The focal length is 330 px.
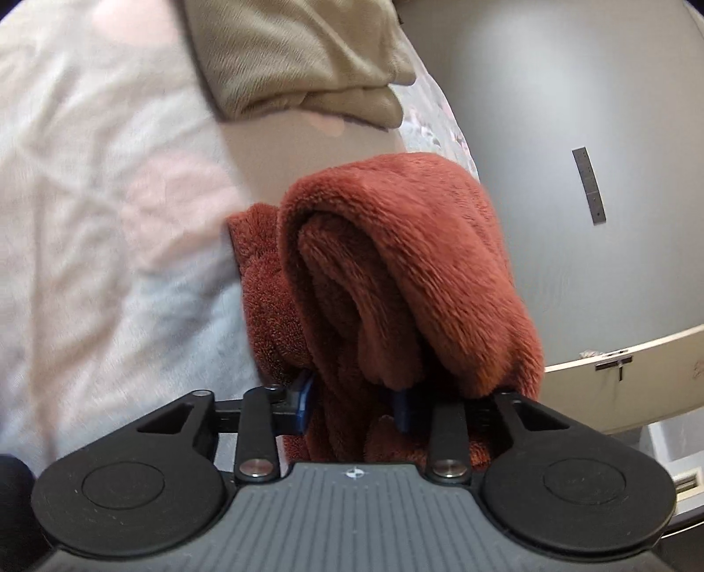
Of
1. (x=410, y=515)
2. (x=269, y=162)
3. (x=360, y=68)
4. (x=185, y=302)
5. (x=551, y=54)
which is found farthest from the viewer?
(x=551, y=54)

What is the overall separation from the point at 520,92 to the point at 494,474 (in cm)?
192.5

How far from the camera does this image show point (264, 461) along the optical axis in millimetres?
63

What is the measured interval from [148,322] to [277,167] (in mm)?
137

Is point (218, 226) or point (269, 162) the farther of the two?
point (269, 162)

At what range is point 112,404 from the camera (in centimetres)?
9.9

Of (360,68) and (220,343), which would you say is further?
(360,68)

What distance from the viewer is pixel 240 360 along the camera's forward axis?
15.6 cm

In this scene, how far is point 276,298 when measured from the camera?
14.3 cm

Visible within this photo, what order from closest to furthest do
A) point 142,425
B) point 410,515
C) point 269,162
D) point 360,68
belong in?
point 410,515
point 142,425
point 269,162
point 360,68

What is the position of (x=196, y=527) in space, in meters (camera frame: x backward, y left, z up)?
(-0.042, 0.027, -0.040)

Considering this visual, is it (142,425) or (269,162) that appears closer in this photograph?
(142,425)

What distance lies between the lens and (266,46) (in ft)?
0.531

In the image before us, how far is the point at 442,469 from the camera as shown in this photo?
6.0cm

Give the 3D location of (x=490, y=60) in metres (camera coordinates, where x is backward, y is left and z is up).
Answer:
(-1.340, -0.749, 1.277)

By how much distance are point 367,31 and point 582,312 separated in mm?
1953

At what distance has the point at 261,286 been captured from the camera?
0.485 feet

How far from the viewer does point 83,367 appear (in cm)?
9.2

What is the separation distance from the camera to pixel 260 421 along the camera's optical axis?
0.267 feet

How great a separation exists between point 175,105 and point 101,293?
0.115m

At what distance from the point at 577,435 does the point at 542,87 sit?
1.933 metres

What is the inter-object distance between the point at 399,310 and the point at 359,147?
27.5 centimetres

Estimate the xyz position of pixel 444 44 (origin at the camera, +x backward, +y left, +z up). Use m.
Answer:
(-1.401, -0.513, 1.405)
